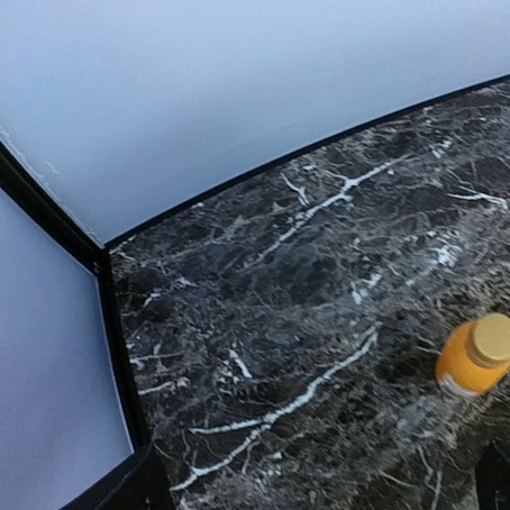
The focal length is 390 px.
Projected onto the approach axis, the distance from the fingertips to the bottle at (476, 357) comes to 6.2 inches.
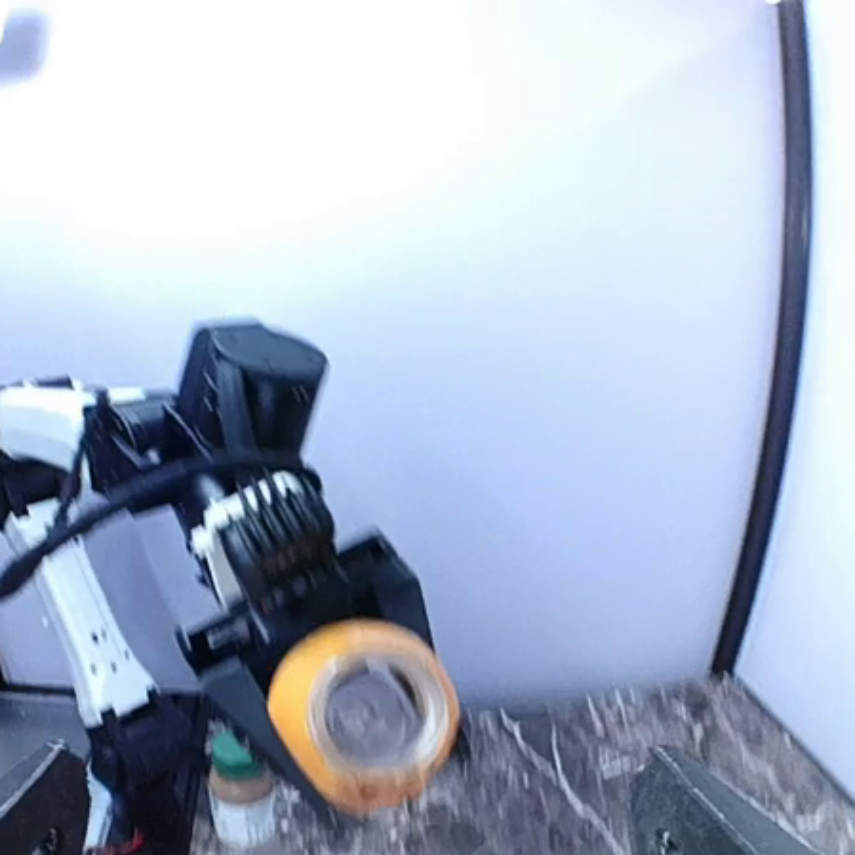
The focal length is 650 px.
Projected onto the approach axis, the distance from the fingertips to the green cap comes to 9.1 inches.
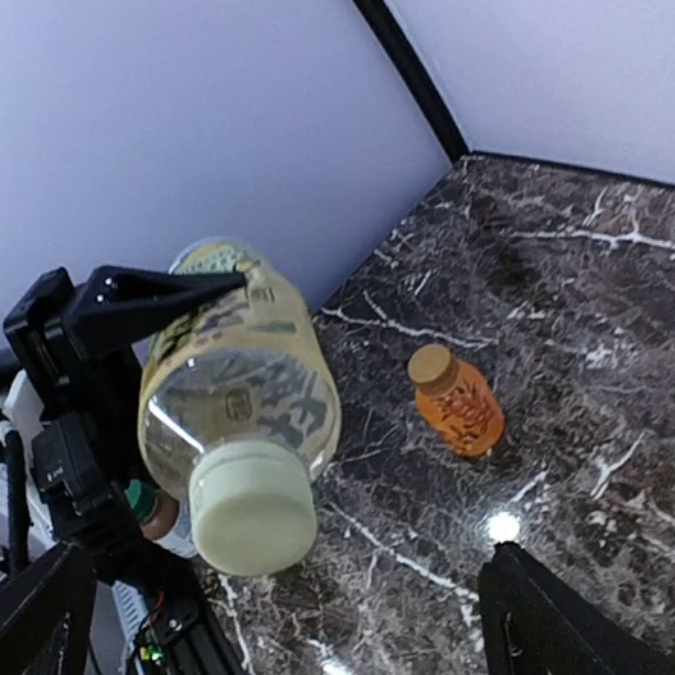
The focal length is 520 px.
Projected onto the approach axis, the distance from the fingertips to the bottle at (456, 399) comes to 10.9 inches.
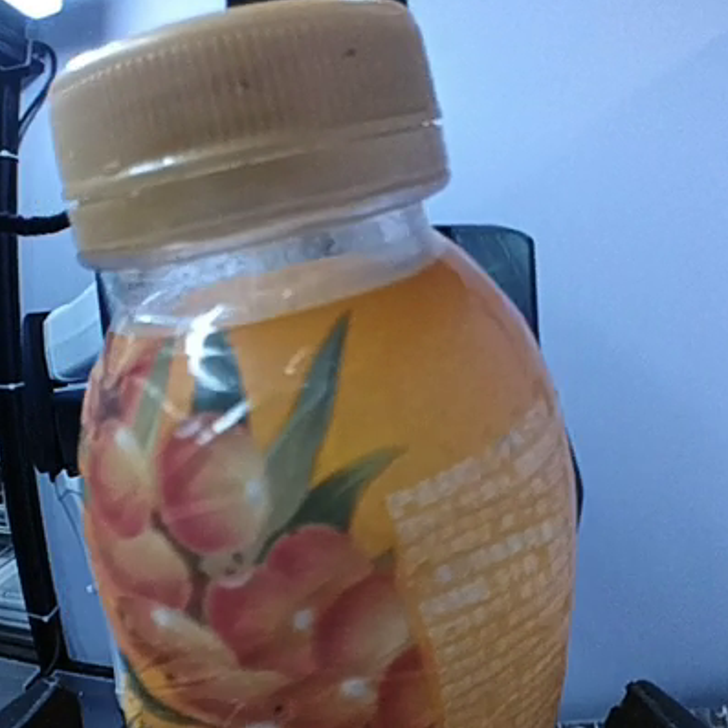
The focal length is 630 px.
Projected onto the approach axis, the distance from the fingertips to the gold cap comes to 0.5 inches.
